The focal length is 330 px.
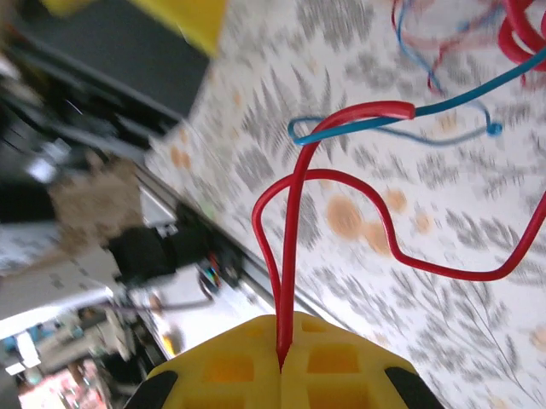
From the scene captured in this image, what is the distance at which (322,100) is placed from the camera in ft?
0.959

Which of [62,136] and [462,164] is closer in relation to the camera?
[62,136]

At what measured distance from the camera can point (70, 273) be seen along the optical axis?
0.404 metres

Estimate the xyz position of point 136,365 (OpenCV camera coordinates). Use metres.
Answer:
(-1.414, 1.633, 3.345)

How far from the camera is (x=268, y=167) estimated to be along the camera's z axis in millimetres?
376

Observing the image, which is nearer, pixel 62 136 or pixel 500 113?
pixel 62 136

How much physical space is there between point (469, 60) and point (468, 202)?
8.8cm

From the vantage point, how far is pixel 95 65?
110 millimetres

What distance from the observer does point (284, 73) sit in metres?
0.319

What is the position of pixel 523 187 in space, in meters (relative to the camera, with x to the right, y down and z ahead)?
(0.145, -0.010, 0.193)

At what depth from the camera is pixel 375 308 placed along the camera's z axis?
303 millimetres

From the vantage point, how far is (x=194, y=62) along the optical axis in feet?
0.390

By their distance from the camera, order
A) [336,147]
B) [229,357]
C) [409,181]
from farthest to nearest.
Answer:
[336,147], [409,181], [229,357]

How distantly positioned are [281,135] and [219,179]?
0.500 feet

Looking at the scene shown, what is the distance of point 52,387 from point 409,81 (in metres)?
4.156

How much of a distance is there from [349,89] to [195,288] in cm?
50.2

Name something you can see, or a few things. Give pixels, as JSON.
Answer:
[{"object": "blue cable", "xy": [369, 124]}, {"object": "red cable", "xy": [294, 213]}]

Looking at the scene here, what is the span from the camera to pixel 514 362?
22.1 centimetres
